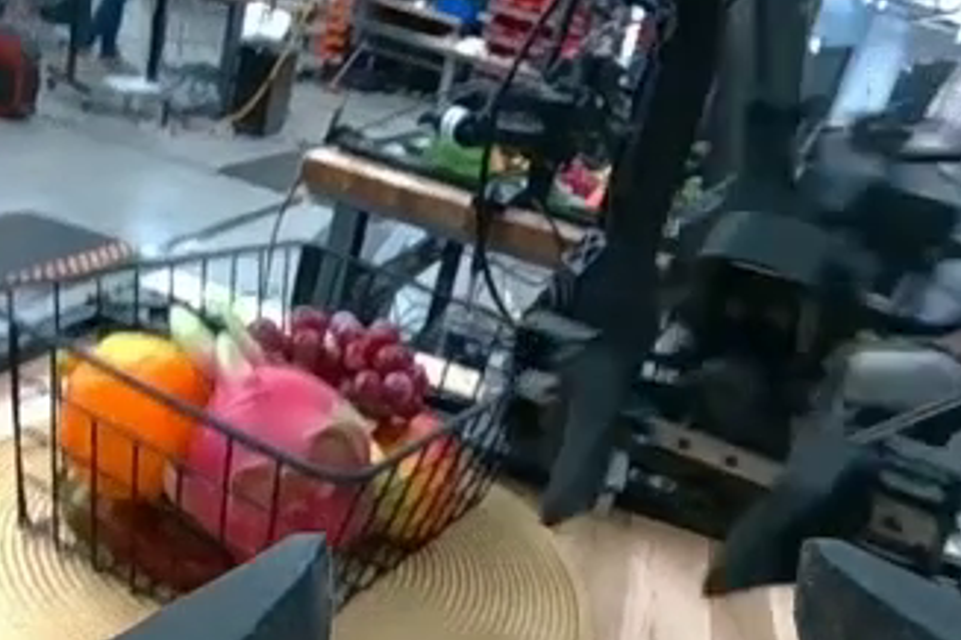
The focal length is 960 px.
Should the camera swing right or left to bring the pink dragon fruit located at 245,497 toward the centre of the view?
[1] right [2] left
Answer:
2
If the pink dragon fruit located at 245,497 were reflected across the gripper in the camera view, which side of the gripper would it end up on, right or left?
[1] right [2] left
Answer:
1
